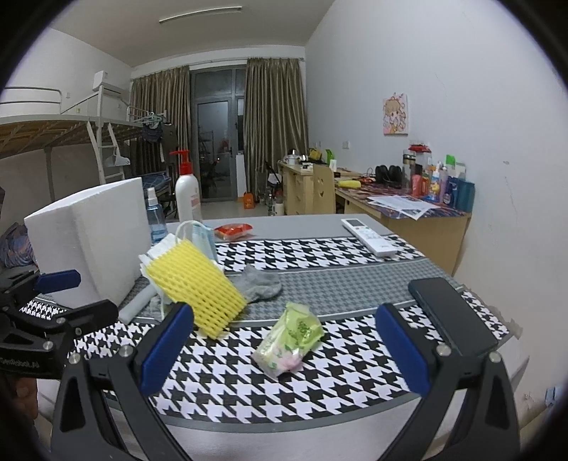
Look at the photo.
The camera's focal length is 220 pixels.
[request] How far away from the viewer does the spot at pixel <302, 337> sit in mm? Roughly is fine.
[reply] Approximately 192 mm.
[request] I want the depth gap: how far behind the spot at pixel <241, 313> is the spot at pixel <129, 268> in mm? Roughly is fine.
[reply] 41 mm, approximately.
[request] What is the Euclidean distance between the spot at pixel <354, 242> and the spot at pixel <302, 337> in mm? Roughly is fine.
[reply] The distance is about 297 mm.
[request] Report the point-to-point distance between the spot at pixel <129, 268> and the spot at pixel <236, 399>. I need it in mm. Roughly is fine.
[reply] approx 280 mm
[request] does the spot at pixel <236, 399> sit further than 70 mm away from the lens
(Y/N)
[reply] Y
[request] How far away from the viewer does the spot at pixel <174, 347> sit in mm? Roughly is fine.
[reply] Depth: 83 mm.
